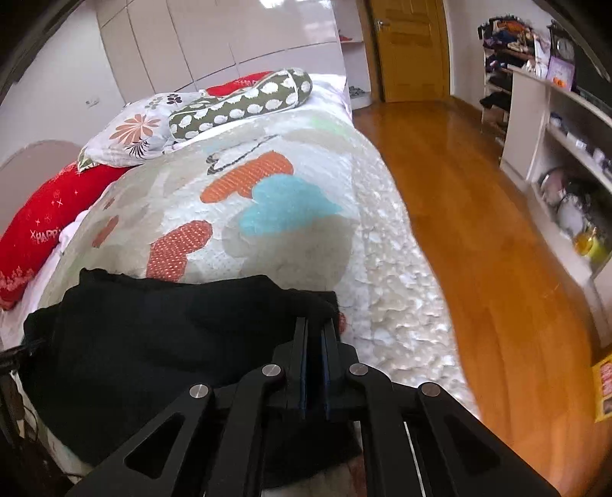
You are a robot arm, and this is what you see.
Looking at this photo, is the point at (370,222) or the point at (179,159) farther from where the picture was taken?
the point at (179,159)

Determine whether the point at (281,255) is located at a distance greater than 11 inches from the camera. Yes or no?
No.

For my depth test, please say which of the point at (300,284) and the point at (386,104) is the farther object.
The point at (386,104) is the farther one.

